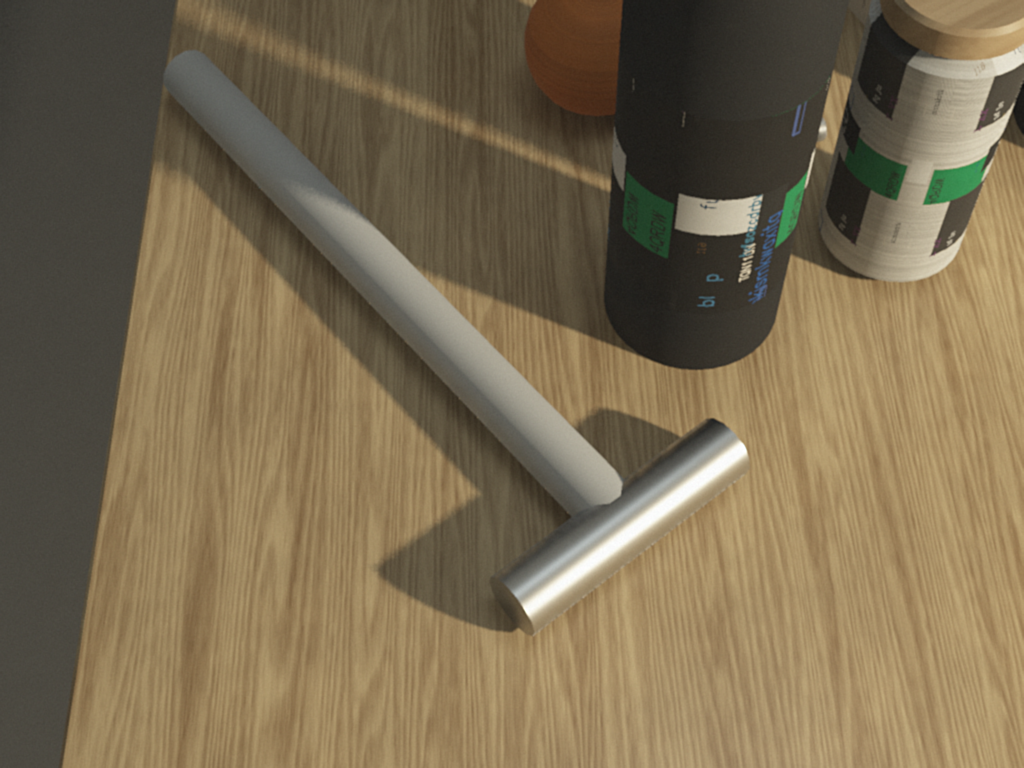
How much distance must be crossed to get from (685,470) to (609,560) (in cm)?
4.7

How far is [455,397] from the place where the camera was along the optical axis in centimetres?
61.1

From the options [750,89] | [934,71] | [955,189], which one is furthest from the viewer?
[955,189]

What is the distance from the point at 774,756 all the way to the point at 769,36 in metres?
0.252

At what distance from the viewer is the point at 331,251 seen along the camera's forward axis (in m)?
0.632

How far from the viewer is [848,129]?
0.592 meters

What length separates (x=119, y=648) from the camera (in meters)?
0.551

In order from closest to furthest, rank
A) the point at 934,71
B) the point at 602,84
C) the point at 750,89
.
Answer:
the point at 750,89
the point at 934,71
the point at 602,84

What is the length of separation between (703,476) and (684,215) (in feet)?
0.332

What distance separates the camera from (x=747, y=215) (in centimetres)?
53.5

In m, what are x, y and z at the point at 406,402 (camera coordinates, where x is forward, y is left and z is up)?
(0.610, 0.044, -0.008)

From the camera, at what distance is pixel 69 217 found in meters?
1.769

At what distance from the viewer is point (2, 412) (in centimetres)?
161.4

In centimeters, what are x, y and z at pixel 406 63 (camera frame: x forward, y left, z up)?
(72.1, 5.2, 15.9)

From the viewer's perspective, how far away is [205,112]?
67.6 centimetres

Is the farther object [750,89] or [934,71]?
[934,71]

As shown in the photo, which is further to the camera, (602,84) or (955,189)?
(602,84)

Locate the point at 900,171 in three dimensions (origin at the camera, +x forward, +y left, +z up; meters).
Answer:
(0.579, -0.154, 0.084)

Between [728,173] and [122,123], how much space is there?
1479 mm

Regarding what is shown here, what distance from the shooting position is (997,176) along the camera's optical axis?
675mm

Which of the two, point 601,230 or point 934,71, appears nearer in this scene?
point 934,71

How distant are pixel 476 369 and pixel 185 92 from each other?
213 millimetres

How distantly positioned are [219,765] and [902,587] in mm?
265
